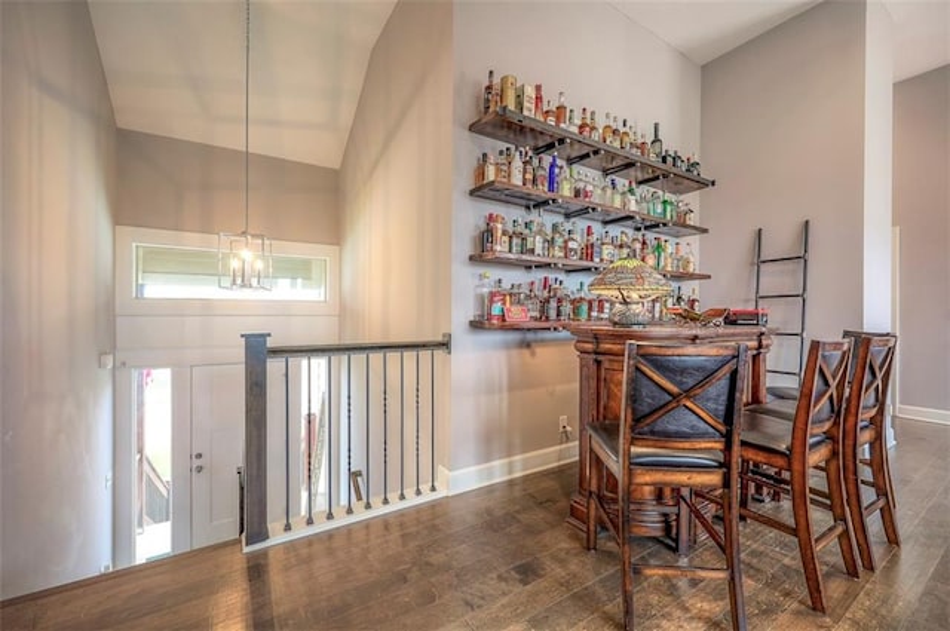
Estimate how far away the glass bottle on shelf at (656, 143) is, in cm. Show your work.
Edge pixels: (656, 122), (656, 160)
Real size ≈ 30.5 cm
Size in the image = 160 − 122 = 38 px
Focal length ≈ 410 px
Distance = focal length × real size ÷ size in the image = 410 × 30.5 ÷ 38 = 329.1 cm
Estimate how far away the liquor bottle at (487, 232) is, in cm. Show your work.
Edge pixels: (488, 213), (488, 252)
Real size ≈ 23.8 cm
Size in the image = 252 − 213 = 39 px
Distance = focal length × real size ÷ size in the image = 410 × 23.8 ÷ 39 = 250.2 cm
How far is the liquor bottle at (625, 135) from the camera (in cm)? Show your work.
Edge pixels: (625, 118), (625, 149)
Real size ≈ 22.8 cm
Size in the image = 149 − 118 = 31 px
Distance = focal length × real size ÷ size in the image = 410 × 22.8 ÷ 31 = 301.5 cm
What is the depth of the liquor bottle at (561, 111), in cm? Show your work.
Edge pixels: (561, 91), (561, 126)
Real size ≈ 23.2 cm
Size in the image = 126 − 91 = 35 px
Distance = focal length × real size ÷ size in the image = 410 × 23.2 ÷ 35 = 271.8 cm
